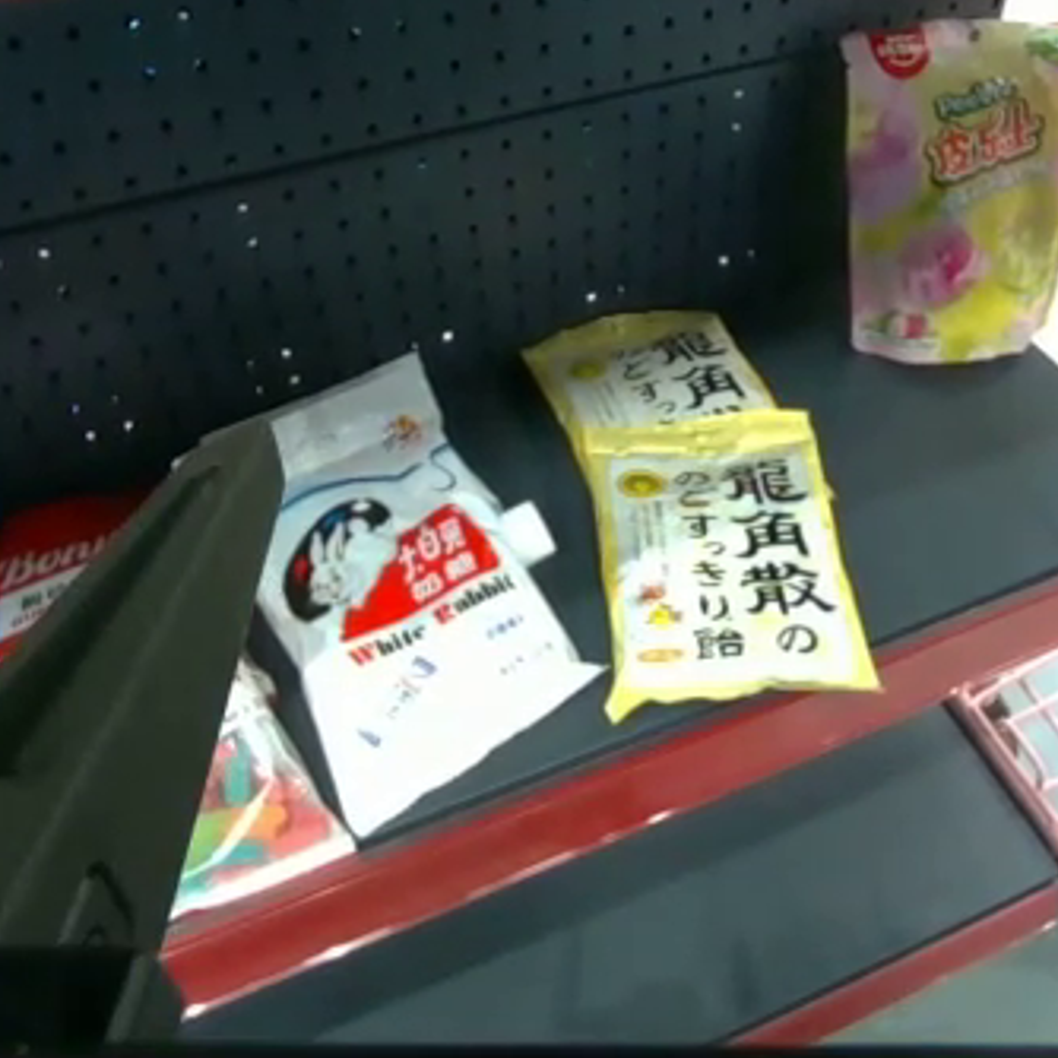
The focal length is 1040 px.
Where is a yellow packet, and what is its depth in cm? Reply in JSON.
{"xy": [726, 587], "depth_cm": 52.4}
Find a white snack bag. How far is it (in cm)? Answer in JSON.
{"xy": [416, 628], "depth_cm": 49.5}
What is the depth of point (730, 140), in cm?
63.4
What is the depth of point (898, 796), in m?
0.89
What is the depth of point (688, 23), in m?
0.58
